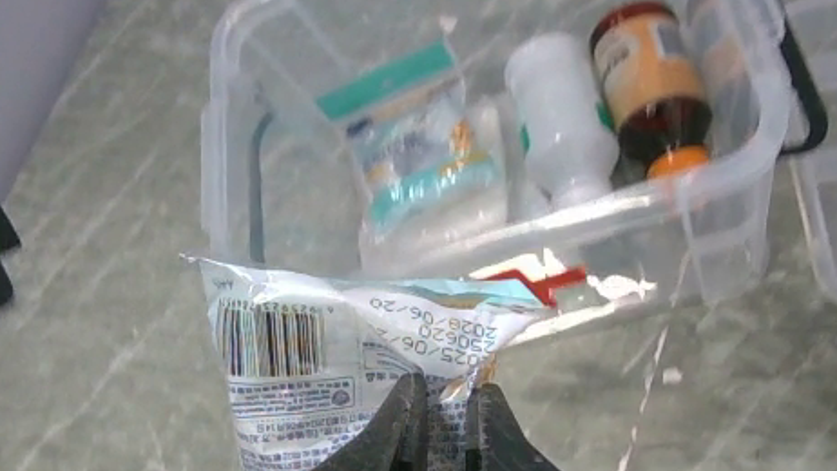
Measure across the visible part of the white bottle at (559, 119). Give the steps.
Actual span: about 4.0 cm
Opposite edges: (521, 132), (602, 105)
Span in pixels = sqrt((602 - 521)^2 + (132 - 105)^2) = 85 px
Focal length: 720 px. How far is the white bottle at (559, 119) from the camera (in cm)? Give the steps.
Distance from the camera = focal length * actual span / span in pixels = 720 * 4.0 / 85 = 33.9 cm
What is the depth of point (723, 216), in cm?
24.9
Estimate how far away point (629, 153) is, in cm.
33.7
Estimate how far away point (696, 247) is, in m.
0.274
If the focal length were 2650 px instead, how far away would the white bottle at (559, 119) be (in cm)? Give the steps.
Distance from the camera = focal length * actual span / span in pixels = 2650 * 4.0 / 85 = 124.7 cm
